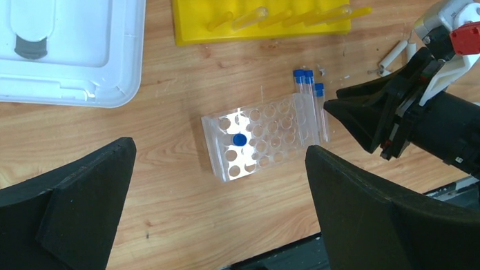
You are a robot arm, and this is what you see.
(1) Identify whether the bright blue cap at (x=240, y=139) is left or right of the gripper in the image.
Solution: right
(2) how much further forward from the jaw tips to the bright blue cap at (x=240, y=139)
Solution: 11.7 cm
